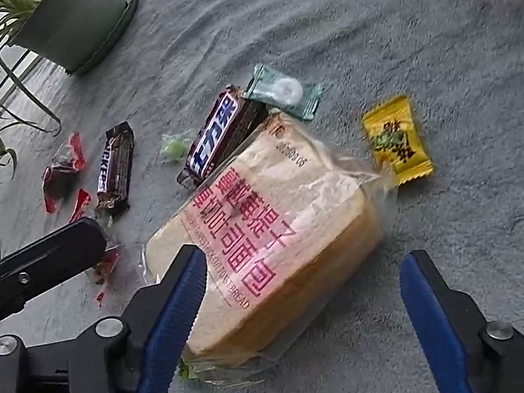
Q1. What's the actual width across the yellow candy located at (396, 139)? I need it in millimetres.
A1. approx. 25 mm

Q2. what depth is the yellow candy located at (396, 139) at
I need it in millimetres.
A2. approx. 179 mm

